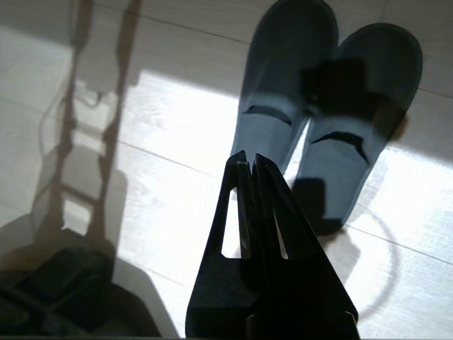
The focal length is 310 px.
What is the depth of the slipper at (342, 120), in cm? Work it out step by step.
True span ≈ 9.5 cm
Edge pixels: (316, 106), (385, 145)
Apparent span = √((385 - 316)² + (145 - 106)²) = 79 px
Depth = focal length × true span / apparent span = 310 × 9.5 / 79 = 37.3 cm
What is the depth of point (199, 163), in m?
0.473
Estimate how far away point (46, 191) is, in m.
0.565
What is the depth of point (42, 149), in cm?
55.2
